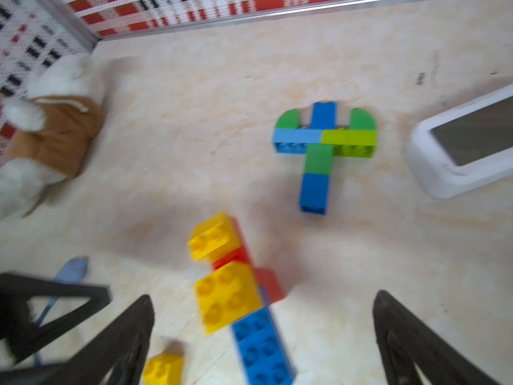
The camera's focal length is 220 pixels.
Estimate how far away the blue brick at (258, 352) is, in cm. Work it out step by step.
True size ≈ 3.1 cm
Opposite edges: (241, 359), (282, 343)
Size in the image = √((282 - 241)² + (359 - 343)²) = 44 px
Depth = focal length · true size / size in the image = 220 · 3.1 / 44 = 15.5 cm
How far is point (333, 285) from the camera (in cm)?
24.9
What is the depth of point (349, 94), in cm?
33.0
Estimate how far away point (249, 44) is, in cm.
43.1
